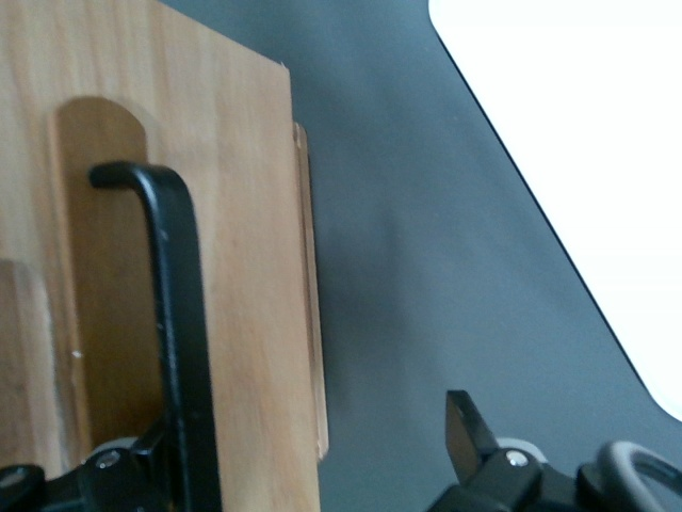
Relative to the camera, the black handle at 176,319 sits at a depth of 108mm.
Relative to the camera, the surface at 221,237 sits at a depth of 166mm.
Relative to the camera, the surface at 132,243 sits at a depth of 138mm.
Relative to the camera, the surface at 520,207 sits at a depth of 313mm.
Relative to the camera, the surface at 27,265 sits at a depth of 117mm.
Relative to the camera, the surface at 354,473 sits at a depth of 413mm.
